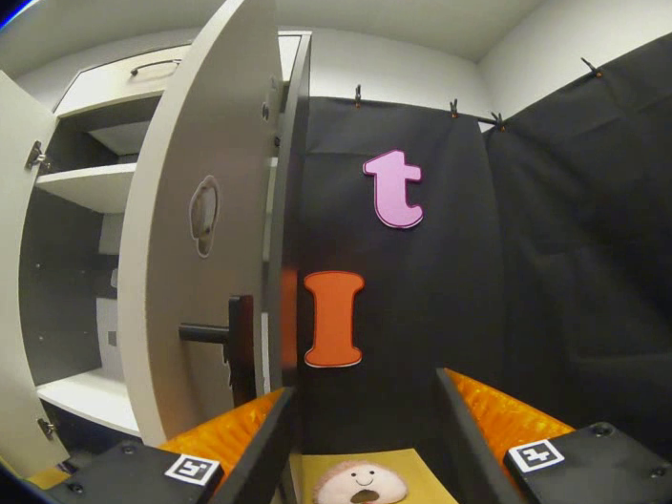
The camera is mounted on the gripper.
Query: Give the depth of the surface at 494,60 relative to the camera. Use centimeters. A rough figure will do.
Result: approximately 129 cm
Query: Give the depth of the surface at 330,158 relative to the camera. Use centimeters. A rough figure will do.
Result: approximately 84 cm
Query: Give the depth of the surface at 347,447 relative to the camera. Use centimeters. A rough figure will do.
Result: approximately 68 cm
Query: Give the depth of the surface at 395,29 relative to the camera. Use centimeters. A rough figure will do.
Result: approximately 134 cm
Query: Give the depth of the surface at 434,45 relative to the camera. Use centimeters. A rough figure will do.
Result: approximately 142 cm
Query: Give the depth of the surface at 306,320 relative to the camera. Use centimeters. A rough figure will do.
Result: approximately 76 cm
